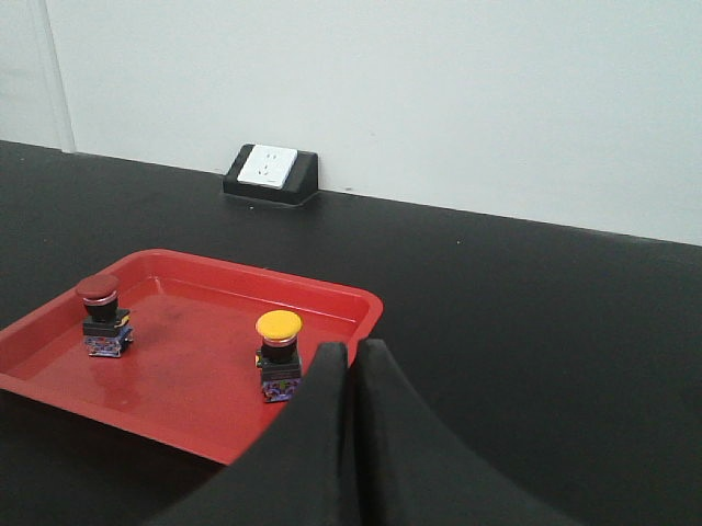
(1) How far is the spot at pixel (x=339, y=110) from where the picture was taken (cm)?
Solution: 91.9 cm
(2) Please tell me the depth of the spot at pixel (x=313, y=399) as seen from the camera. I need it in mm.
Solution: 90 mm
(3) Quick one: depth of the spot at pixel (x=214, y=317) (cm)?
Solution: 60.6 cm
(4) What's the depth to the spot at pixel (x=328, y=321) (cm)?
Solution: 60.1 cm
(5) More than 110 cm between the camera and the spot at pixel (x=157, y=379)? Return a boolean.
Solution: false
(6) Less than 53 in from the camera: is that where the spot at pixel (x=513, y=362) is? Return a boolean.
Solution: true
